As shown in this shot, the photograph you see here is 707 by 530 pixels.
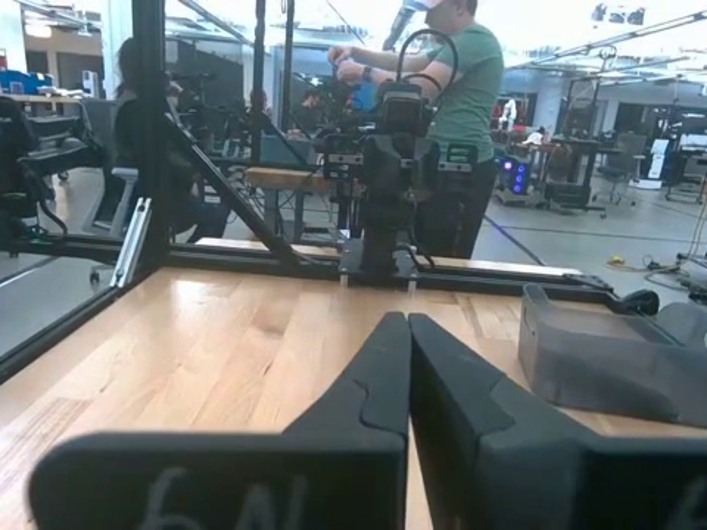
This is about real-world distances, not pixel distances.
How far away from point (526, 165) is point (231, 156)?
155.72 inches

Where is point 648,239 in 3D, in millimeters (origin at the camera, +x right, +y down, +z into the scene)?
(2850, -249, 4592)

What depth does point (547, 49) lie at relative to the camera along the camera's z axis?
4924mm

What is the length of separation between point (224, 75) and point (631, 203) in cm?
495.3

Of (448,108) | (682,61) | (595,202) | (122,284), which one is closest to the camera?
(122,284)

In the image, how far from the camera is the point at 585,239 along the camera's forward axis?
15.023 feet

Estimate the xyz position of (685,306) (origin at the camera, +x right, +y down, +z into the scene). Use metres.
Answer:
(0.380, 0.048, 0.543)

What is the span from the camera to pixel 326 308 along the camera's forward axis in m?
0.664

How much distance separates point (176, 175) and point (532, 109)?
521.2 cm

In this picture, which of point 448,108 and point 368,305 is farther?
point 448,108

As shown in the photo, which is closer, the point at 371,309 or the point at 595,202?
the point at 371,309

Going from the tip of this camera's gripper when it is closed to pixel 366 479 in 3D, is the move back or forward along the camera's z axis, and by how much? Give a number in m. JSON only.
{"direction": "back", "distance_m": 0.075}

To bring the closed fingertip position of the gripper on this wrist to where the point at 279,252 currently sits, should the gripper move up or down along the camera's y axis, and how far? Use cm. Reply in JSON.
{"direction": "up", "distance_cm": 3.8}

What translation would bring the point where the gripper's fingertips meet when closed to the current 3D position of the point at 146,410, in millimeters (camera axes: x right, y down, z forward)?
(-190, 108, 303)

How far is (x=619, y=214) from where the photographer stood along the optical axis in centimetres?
528.3

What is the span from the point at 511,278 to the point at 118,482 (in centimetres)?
83.2

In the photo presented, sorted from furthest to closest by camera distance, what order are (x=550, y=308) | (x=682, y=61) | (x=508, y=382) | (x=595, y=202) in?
(x=595, y=202) > (x=682, y=61) > (x=550, y=308) > (x=508, y=382)

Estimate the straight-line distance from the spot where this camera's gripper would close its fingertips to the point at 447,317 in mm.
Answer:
576

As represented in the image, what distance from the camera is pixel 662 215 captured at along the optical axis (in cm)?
518.4

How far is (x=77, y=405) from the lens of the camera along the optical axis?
40.9cm

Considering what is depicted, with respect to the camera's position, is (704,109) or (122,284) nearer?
(122,284)

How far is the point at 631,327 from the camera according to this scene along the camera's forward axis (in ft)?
1.858

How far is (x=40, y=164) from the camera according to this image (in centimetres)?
72.6

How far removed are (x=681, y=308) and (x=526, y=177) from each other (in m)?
5.159

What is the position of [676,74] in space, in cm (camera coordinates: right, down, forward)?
(325.1, -191.9, 475.9)

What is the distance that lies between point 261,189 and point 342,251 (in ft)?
4.546

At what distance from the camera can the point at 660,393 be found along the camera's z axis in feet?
1.478
